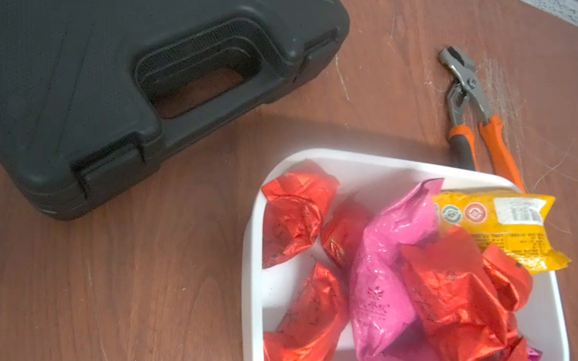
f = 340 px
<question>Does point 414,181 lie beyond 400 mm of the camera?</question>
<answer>No</answer>
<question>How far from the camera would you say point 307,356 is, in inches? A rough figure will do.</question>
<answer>8 in</answer>
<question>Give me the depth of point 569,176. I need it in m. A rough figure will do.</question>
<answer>0.43 m</answer>
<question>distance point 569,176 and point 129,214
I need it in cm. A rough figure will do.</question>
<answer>50 cm</answer>
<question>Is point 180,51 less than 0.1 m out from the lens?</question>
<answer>No</answer>
